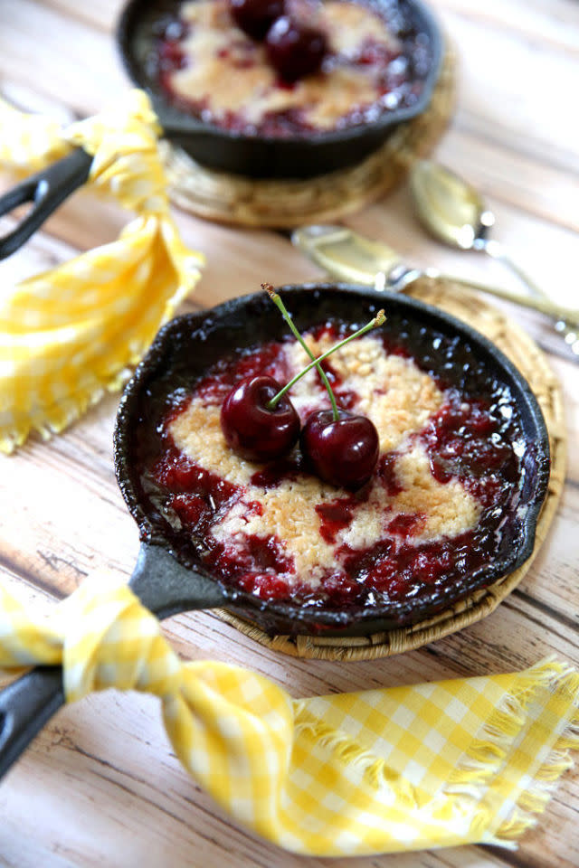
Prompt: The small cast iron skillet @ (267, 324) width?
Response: I'd say 16.8 cm.

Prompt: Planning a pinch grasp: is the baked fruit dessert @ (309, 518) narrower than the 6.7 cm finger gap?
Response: No.

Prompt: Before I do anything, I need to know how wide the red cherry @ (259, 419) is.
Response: 2.7 cm or so.

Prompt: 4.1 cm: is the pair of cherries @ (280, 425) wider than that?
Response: Yes.

